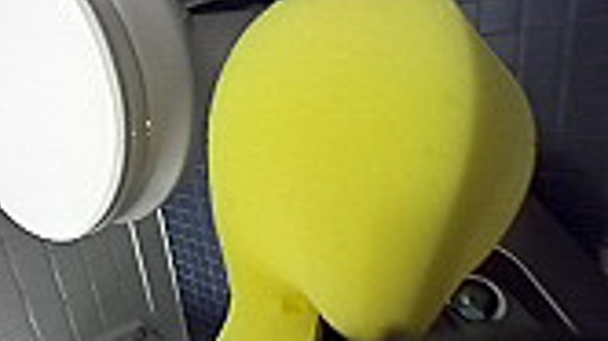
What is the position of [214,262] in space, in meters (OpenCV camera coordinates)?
(-0.277, 0.282, 0.976)

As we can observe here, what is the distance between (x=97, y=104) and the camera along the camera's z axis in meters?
0.29

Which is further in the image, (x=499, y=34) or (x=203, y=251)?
(x=203, y=251)

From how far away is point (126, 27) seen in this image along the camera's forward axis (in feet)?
0.94

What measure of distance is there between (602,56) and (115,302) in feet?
4.20

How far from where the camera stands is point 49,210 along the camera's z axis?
0.39m

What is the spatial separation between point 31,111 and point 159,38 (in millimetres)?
184

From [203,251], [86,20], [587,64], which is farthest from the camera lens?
[203,251]

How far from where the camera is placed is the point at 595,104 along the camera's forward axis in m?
0.46

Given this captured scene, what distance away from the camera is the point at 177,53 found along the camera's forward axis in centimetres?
30.6

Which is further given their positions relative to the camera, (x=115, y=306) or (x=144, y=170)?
(x=115, y=306)

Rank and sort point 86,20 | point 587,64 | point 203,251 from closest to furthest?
point 86,20 < point 587,64 < point 203,251

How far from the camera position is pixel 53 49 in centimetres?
30.2

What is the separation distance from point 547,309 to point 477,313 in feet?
0.18

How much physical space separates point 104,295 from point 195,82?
94.8cm

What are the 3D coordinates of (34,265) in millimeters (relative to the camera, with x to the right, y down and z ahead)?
(-714, 253, 822)

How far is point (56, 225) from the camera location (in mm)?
393

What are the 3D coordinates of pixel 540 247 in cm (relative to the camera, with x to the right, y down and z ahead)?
(22.8, 7.4, 31.3)

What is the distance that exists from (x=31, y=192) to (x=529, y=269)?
562 millimetres

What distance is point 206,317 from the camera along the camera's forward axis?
1081 millimetres

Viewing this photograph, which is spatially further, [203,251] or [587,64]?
[203,251]

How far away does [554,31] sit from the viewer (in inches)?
17.98

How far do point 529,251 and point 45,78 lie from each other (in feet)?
1.65
